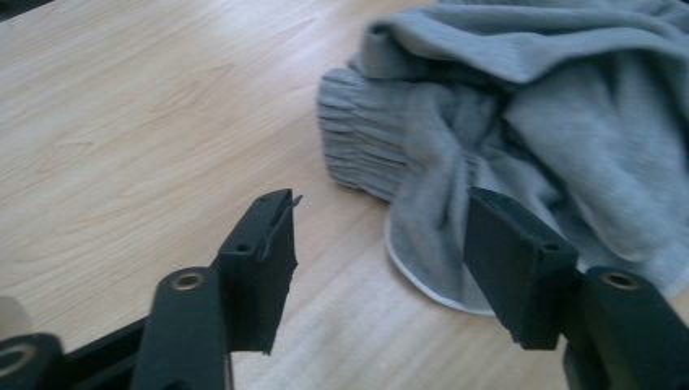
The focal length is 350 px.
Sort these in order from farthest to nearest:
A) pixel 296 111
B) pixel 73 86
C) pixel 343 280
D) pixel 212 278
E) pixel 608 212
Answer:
1. pixel 73 86
2. pixel 296 111
3. pixel 343 280
4. pixel 608 212
5. pixel 212 278

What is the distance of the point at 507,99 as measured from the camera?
14.2 centimetres

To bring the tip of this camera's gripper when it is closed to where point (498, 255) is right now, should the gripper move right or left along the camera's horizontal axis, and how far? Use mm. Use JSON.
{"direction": "right", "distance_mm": 28}

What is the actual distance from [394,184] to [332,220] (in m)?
0.035

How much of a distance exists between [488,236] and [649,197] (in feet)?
0.270

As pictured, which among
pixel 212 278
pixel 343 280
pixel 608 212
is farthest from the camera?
pixel 343 280

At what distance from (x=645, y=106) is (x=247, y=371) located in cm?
18.6

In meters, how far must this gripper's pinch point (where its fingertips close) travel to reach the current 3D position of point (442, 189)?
0.038

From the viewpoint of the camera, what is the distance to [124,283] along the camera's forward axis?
16.3 centimetres

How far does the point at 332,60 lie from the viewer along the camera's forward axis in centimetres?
23.6

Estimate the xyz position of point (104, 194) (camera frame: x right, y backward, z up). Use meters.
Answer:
(-0.131, -0.190, 0.000)

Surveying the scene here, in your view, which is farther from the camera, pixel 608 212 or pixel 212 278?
pixel 608 212

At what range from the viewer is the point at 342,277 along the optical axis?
158mm

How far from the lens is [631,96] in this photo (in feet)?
0.437

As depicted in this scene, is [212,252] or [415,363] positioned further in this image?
[212,252]

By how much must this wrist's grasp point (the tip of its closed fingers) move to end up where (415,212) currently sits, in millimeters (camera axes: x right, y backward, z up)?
(18, -28, 1)

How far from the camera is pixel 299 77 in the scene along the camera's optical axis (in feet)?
0.753

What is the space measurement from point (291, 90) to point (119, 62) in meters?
0.134

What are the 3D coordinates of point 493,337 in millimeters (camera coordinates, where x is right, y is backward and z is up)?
(59, -141, -57)

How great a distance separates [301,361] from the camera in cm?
14.1

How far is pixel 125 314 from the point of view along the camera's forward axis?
0.155 m

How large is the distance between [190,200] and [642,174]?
0.200 metres

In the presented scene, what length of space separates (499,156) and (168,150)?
177mm

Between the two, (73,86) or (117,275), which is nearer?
(117,275)

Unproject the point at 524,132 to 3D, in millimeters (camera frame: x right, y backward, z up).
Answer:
(70, -138, 25)

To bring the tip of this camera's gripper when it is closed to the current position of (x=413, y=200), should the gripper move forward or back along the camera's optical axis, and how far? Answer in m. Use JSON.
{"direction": "forward", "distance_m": 0.031}

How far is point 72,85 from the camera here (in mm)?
240
